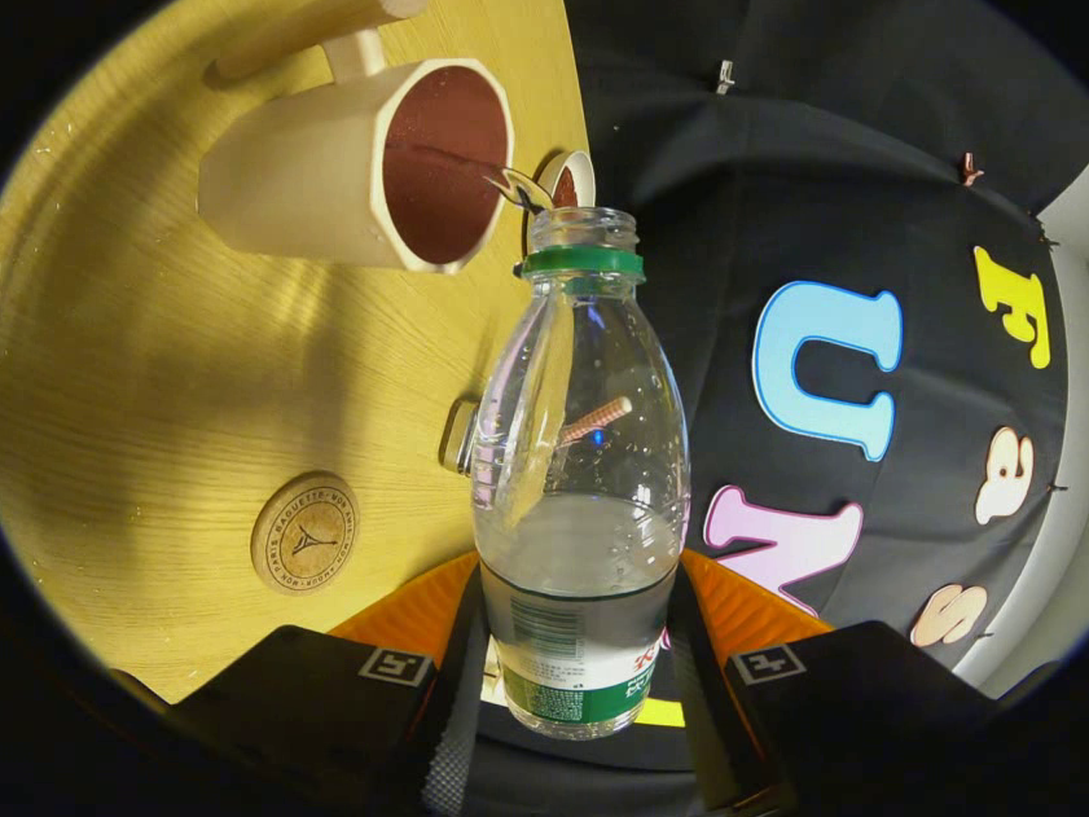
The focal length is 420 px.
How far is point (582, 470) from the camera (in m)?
0.095
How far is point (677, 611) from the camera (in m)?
0.101
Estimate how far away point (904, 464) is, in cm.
61.0
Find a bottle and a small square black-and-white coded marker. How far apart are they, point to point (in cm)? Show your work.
Bottle: pixel (580, 425), depth ≈ 9.6 cm
Small square black-and-white coded marker: pixel (396, 667), depth ≈ 6.0 cm
Gap in the image plane ≈ 6.7 cm
Depth gap = 9.6 - 6.0 = 3.6 cm
Total distance = √(gap in the image plane² + depth gap²) = √(6.7² + 3.6²) = 7.6 cm
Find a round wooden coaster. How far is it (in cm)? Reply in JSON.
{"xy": [304, 535], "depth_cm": 23.2}
